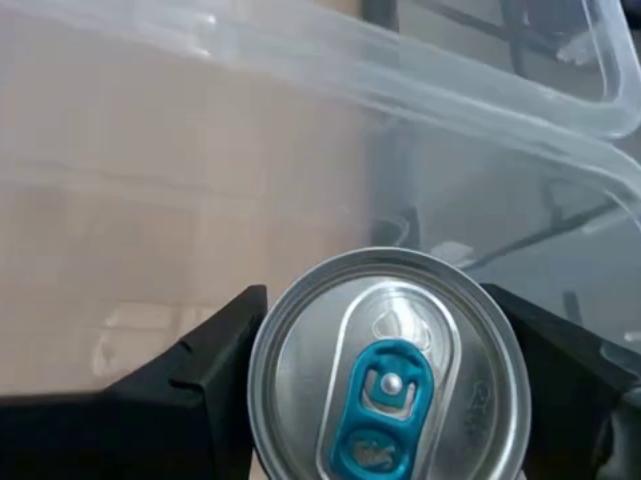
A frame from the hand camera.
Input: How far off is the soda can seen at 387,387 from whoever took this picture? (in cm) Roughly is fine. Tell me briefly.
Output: Measured from the camera, the soda can seen at 387,387 is 8 cm away.
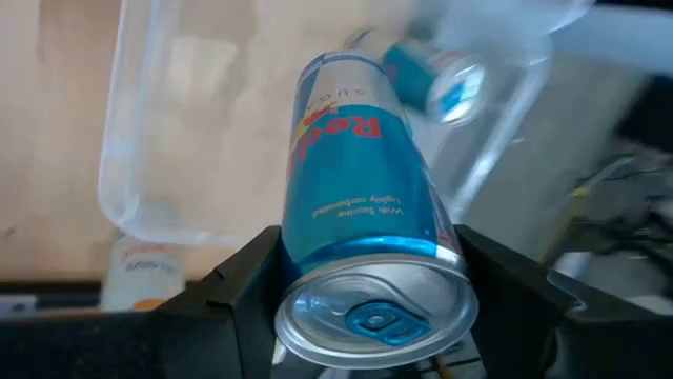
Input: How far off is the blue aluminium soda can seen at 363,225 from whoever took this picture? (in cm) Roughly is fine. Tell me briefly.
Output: Measured from the camera, the blue aluminium soda can seen at 363,225 is 9 cm away.
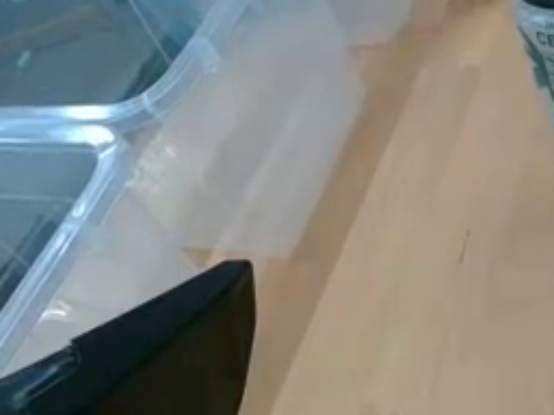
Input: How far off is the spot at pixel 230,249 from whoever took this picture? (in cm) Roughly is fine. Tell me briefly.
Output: Measured from the camera, the spot at pixel 230,249 is 39 cm away.
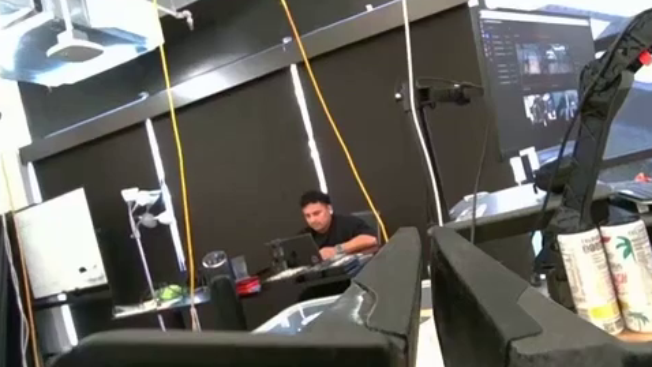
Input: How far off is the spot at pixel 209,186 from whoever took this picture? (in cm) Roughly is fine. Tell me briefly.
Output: Measured from the camera, the spot at pixel 209,186 is 362 cm away.
